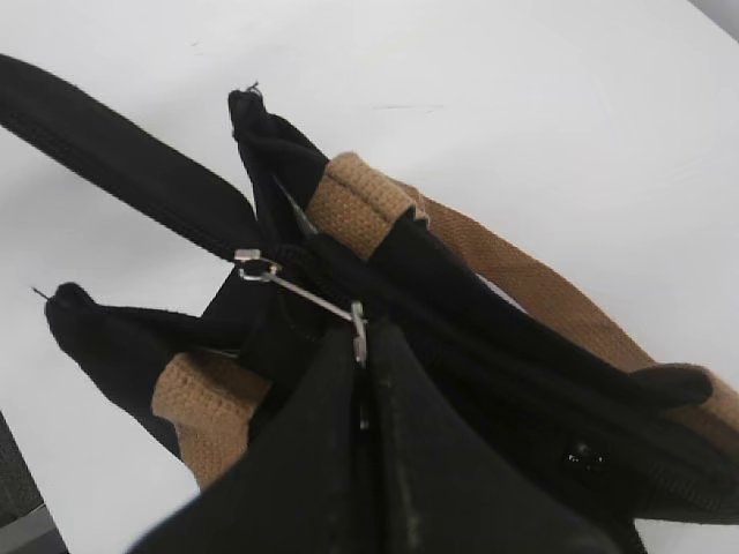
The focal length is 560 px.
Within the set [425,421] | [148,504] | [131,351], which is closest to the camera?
[425,421]

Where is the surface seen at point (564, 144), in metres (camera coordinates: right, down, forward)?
(0.137, -0.079, 0.407)

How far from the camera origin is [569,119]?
1.354ft

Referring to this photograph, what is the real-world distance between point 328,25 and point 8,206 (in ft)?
0.895

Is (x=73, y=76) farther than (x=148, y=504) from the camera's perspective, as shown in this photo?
Yes

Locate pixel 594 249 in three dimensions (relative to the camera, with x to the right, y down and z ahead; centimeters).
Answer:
(14.9, -0.4, 38.2)

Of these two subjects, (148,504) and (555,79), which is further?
(555,79)

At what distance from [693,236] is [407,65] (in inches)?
9.24

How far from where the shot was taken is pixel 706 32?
0.426 m

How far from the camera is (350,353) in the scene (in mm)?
104

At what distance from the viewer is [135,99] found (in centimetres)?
43.6

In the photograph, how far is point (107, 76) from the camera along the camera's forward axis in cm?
44.4

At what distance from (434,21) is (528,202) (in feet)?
0.539

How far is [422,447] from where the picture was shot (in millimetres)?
76

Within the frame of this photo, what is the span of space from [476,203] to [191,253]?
0.201 meters

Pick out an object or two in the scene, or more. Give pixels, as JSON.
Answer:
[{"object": "slider", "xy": [256, 268]}]

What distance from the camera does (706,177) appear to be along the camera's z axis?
0.390m

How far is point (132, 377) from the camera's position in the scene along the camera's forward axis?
0.590ft
